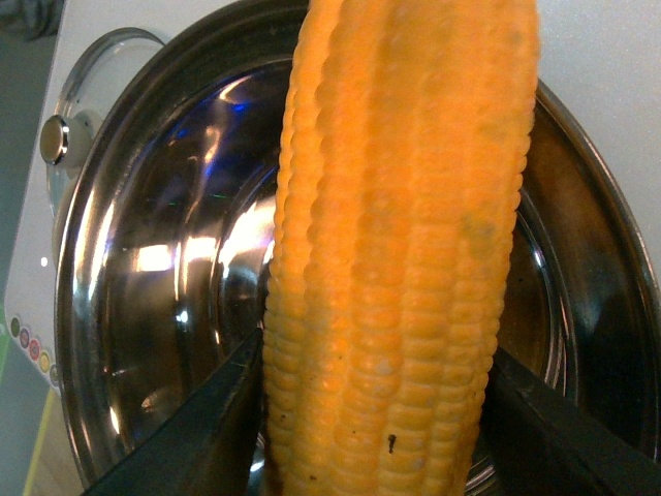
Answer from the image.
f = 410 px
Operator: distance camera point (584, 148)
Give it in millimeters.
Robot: ~85 millimeters.
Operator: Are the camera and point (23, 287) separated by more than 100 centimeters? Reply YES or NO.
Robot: NO.
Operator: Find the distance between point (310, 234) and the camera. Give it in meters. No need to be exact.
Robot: ~0.07 meters.
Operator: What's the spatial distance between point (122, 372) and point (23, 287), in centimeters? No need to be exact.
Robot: ~43 centimeters.
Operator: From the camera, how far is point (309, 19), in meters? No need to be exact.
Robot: ~0.07 meters.
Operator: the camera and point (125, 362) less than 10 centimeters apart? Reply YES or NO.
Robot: NO.
